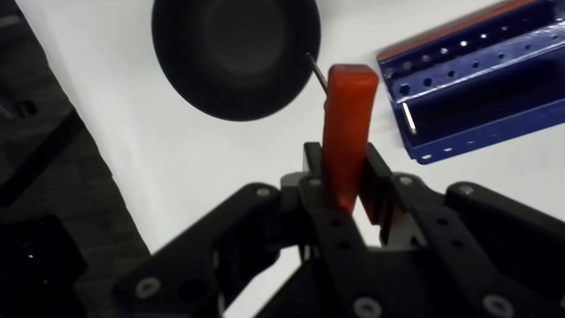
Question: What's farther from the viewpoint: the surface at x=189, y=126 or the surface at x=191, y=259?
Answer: surface at x=189, y=126

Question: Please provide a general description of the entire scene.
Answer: A black mechanical gripper holds an object with an orange-red handle and a thin metal shaft above a white surface. A round black dish and a blue holder with rows of holes rest on the surface. A dark floor is visible along the left side.

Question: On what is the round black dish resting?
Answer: On the white surface

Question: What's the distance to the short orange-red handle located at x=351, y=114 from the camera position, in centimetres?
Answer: 14.0

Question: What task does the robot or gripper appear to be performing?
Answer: Gripping and moving a handled object

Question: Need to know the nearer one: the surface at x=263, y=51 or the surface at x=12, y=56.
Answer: surface at x=263, y=51

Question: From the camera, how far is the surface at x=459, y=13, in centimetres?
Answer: 38.9

